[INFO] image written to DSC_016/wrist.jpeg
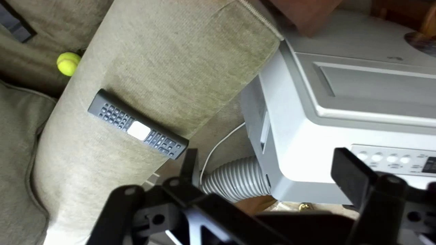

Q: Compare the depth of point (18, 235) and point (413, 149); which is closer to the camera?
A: point (413, 149)
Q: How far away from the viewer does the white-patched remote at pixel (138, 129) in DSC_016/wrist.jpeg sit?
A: approx. 0.463 m
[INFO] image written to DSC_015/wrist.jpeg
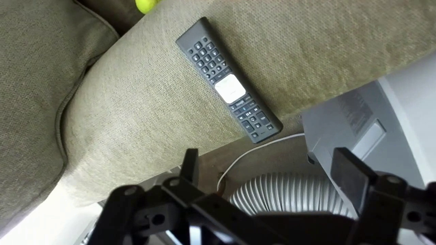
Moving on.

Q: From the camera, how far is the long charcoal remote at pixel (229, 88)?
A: approx. 0.335 m
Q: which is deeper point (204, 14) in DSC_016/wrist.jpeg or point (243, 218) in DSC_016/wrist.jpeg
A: point (204, 14) in DSC_016/wrist.jpeg
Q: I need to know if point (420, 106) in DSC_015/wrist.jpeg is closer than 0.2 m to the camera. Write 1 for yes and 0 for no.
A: 0
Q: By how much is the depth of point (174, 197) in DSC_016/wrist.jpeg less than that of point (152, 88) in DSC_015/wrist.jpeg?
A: 0.289 m
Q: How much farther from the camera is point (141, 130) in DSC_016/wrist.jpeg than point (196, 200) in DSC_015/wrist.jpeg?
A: 0.369 m
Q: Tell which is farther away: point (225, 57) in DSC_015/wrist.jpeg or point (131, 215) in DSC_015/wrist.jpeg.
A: point (225, 57) in DSC_015/wrist.jpeg
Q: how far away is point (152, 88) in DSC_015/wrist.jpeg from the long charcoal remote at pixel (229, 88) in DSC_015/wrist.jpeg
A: approx. 0.133 m
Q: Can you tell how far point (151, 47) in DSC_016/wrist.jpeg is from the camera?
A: approx. 0.412 m
